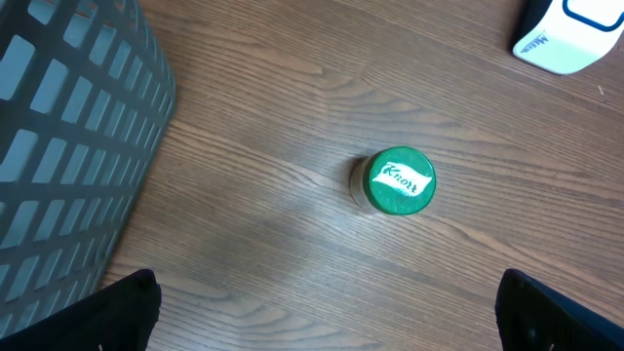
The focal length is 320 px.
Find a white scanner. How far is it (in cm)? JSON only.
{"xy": [570, 29], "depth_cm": 35.2}
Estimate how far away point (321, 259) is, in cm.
36.8
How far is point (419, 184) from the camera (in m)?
0.297
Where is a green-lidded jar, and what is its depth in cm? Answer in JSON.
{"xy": [393, 176], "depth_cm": 29.4}
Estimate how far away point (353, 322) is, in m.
0.366
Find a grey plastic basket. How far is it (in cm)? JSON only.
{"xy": [88, 83], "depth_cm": 17.9}
